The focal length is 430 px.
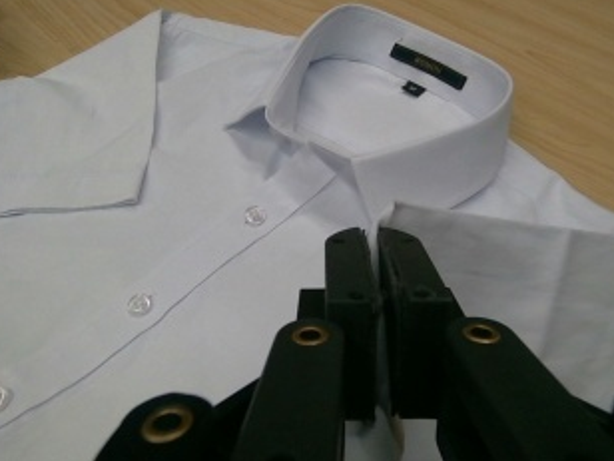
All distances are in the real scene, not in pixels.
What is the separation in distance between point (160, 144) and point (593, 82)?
30.1cm

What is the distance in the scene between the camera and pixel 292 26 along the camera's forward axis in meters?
0.359

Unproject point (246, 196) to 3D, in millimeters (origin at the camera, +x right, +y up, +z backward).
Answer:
(-34, 19, -252)

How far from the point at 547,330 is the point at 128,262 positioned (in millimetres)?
209

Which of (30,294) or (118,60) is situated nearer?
(30,294)

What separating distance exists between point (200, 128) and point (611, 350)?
0.854 feet

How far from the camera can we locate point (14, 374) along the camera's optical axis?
0.199 metres

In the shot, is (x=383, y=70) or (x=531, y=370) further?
(x=383, y=70)

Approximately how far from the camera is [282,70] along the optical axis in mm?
262

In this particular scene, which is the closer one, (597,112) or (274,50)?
(597,112)

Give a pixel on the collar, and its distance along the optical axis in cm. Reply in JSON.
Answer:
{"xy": [387, 104], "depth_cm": 29.0}

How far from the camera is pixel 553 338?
18.6 centimetres

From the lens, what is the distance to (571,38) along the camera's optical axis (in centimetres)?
32.6

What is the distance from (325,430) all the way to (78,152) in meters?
0.286

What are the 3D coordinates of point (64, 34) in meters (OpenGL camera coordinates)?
(-0.203, 0.164, -0.374)

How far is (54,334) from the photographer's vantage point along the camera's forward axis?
212 mm

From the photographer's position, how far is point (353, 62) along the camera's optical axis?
0.316 meters

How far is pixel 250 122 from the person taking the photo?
277 mm
